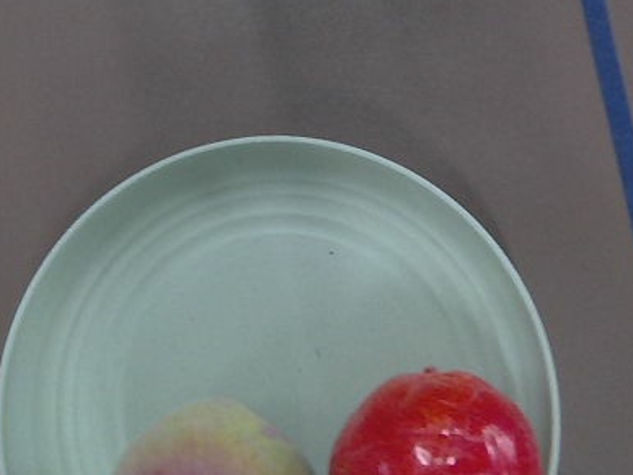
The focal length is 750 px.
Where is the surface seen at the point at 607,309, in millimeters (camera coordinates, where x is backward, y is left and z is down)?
(-322, -124, 30)

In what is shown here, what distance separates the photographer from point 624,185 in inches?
12.63

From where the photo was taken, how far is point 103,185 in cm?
34.6

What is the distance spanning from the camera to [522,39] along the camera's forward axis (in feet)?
1.067

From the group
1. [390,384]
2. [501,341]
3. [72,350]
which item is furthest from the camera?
[72,350]

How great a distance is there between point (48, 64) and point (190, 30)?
6.9cm

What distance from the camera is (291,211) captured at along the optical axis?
1.075 ft

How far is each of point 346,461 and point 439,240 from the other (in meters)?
0.096

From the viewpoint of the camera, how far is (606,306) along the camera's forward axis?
32.2 centimetres

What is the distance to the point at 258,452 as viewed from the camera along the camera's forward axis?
0.926 feet

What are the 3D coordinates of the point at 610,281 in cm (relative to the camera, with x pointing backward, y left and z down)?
(-32.2, -12.6, 1.9)

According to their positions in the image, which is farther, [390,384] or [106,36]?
[106,36]

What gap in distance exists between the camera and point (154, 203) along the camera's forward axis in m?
0.324

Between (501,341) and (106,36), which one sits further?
(106,36)

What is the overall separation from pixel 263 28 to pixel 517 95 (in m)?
0.118

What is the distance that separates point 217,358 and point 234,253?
46 mm

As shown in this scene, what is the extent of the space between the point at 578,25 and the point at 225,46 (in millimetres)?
158

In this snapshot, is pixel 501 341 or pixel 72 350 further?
pixel 72 350

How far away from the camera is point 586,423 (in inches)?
12.73

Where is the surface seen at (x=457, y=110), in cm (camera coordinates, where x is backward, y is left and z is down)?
(-32.8, -6.2, -5.6)

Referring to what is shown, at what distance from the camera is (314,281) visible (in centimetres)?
32.9

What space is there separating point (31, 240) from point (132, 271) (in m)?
0.056

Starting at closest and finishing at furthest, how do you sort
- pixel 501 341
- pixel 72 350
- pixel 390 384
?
pixel 390 384 → pixel 501 341 → pixel 72 350
